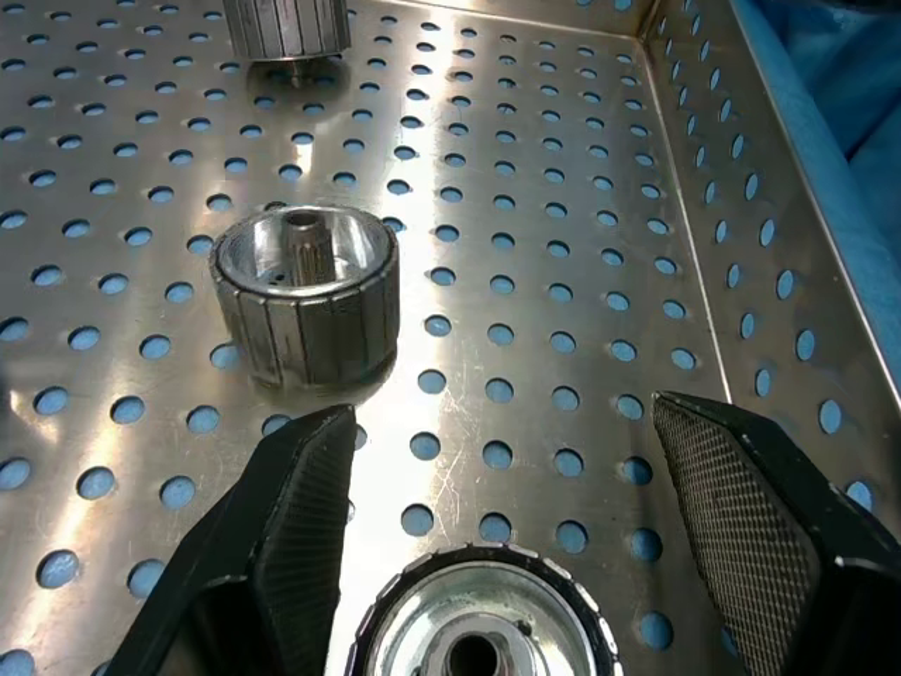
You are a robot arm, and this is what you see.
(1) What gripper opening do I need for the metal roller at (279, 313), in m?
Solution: Somewhere near 0.042 meters.
